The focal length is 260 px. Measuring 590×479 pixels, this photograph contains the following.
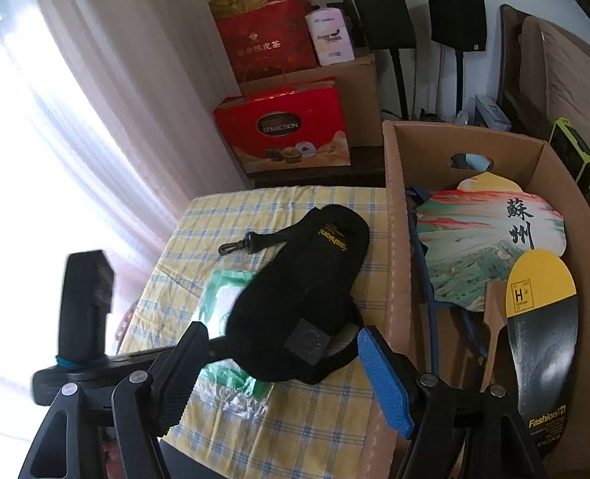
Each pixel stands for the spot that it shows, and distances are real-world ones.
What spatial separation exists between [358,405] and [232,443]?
0.134 meters

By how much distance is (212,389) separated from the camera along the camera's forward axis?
24.2 cm

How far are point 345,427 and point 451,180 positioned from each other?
12.74 inches

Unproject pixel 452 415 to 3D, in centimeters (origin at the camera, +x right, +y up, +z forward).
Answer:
(4.7, -5.0, 5.2)

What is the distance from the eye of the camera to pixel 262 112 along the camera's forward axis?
58.9cm

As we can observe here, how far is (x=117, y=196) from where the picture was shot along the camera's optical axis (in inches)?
15.94

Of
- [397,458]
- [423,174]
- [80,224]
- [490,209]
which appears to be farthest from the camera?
[80,224]

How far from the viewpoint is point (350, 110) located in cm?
62.7

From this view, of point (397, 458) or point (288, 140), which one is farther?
point (288, 140)

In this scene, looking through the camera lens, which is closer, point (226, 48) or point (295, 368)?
point (295, 368)

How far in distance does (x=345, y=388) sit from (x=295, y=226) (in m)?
0.209

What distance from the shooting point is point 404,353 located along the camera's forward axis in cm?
12.5

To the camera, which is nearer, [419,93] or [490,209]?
[490,209]

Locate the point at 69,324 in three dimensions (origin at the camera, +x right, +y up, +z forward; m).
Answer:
(-0.143, -0.051, 0.112)

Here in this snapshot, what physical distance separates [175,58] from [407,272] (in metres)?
0.548

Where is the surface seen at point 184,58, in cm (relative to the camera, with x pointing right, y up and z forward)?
(-22.8, 39.7, 42.1)

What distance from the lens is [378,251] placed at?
0.299 metres

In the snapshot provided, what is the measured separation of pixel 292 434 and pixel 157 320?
9.60 inches

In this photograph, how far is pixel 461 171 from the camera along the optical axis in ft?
0.939

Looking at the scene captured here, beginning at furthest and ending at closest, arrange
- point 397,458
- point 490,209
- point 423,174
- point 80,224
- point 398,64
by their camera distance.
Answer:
point 398,64, point 80,224, point 423,174, point 490,209, point 397,458

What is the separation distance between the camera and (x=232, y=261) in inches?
13.74

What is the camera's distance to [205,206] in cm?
44.7

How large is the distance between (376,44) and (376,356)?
77.6 centimetres
